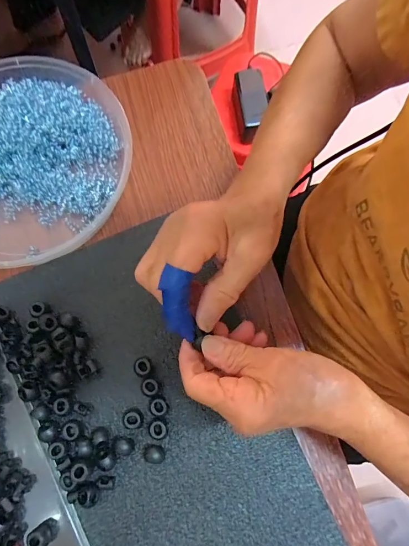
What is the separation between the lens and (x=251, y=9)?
3.060ft

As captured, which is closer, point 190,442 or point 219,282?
point 219,282

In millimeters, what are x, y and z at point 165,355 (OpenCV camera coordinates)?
(-37, 78, 282)

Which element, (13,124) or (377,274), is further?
(13,124)

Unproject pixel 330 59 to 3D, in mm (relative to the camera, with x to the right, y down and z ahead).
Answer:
(103, -174, 313)

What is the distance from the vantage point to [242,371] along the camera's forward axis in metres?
0.210

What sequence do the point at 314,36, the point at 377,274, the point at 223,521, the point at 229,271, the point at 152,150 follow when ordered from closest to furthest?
the point at 229,271, the point at 223,521, the point at 377,274, the point at 314,36, the point at 152,150

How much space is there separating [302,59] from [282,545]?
16.36 inches

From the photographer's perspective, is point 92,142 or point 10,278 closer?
point 10,278

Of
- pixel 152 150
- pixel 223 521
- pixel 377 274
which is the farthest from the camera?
pixel 152 150

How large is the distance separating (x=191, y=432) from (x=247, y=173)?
0.219 meters

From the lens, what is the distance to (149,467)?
250 mm

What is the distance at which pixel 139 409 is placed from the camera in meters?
0.267

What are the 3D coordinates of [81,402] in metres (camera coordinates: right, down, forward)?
(-0.112, 0.118, 0.264)

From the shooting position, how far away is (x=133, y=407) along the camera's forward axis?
0.268m

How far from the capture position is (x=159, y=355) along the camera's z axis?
28.3cm

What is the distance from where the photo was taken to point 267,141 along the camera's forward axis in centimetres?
28.7

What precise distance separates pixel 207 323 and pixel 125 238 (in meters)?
0.147

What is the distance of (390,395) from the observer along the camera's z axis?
1.005ft

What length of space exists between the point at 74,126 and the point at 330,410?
0.356 meters

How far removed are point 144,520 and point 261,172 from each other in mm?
295

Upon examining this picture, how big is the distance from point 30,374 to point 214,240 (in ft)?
0.647

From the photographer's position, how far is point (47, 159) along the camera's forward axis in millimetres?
344
